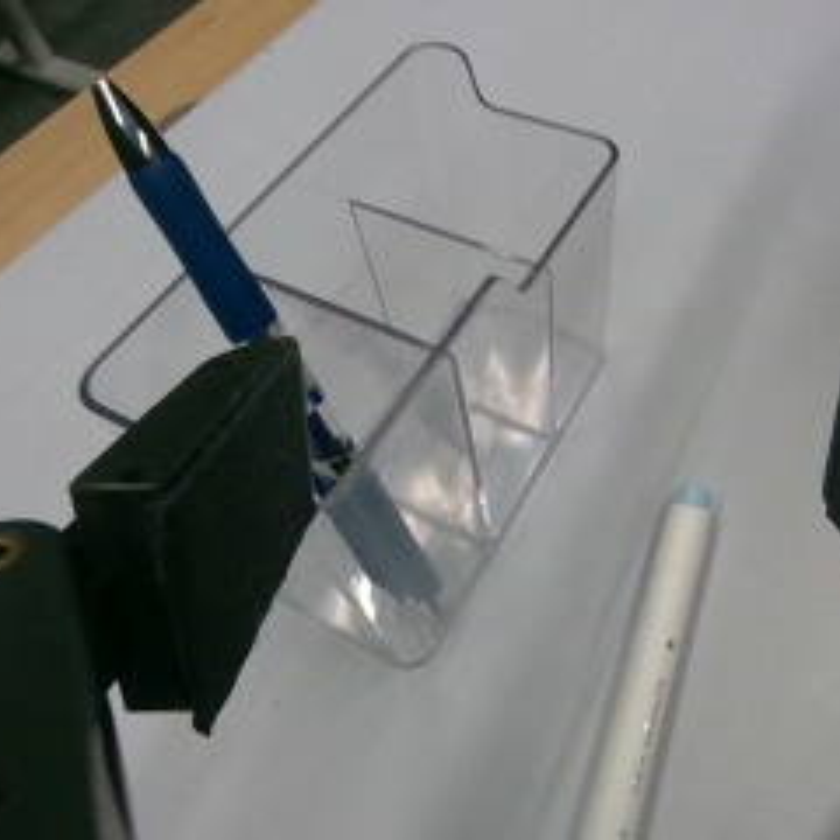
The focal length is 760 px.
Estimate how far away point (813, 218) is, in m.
0.297
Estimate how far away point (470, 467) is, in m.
0.186
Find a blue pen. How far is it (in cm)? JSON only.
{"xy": [197, 246], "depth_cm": 14.7}
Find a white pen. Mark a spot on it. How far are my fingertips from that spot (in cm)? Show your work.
Where the fingertips would meet: at (586, 433), depth: about 11.2 cm
White pen: at (652, 666), depth: about 19.8 cm
Ahead = object depth - fingertip depth = 19.8 - 11.2 = 8.6 cm
Right of the fingertips: about 2.5 cm
Down from the fingertips: about 6.2 cm
Straight-line distance = sqrt(ahead^2 + right^2 + down^2) = sqrt(8.6^2 + 2.5^2 + 6.2^2) = 10.9 cm
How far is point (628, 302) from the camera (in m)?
0.281
